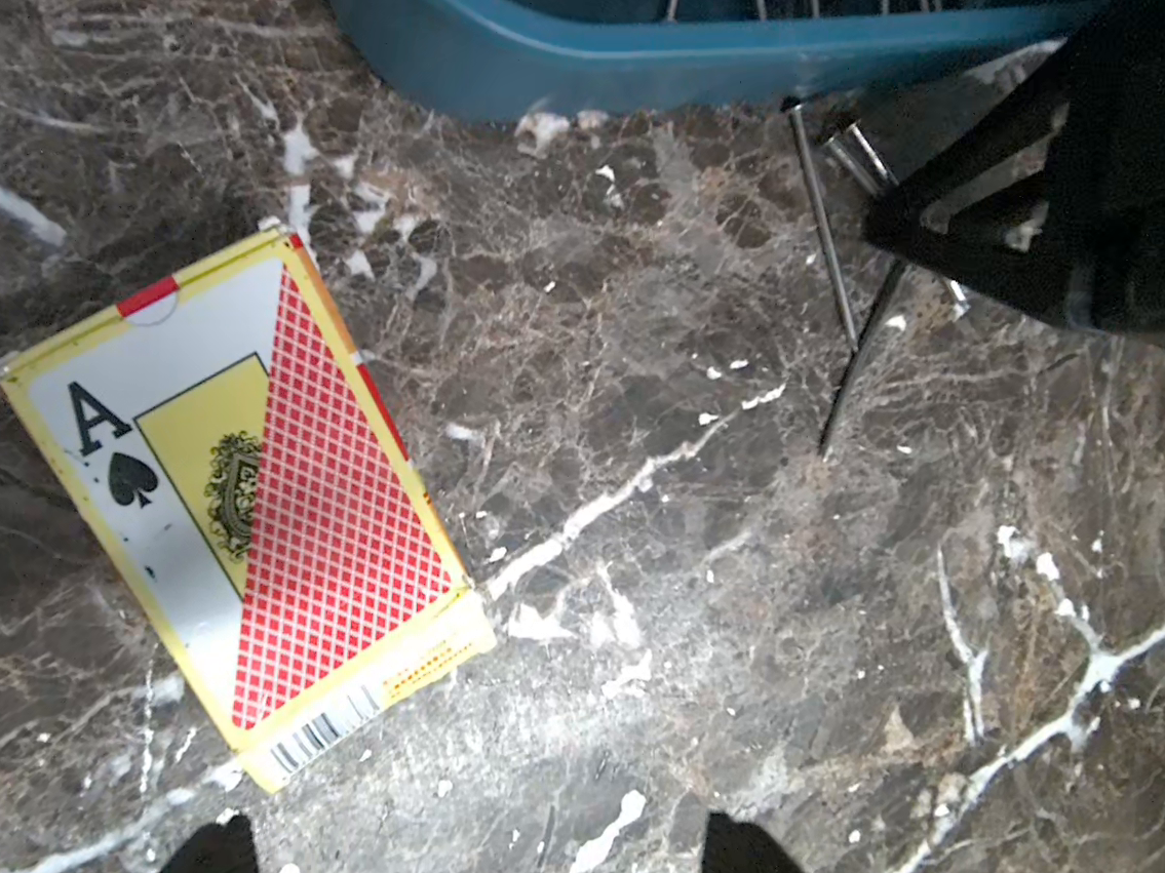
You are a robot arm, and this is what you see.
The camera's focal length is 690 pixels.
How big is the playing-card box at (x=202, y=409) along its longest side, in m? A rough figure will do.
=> My estimate is 0.10 m.
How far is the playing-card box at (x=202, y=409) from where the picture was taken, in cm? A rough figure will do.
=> The camera is 15 cm from the playing-card box at (x=202, y=409).
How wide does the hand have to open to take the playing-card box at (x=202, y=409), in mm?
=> I'd say 64 mm.
